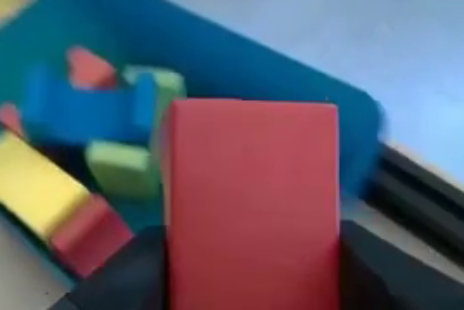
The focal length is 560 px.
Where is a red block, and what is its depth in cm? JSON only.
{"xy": [92, 234], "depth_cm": 24.7}
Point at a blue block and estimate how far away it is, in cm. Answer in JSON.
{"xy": [73, 116], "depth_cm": 27.0}
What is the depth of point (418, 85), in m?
1.383
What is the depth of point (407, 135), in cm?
130.2
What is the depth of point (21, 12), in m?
0.284
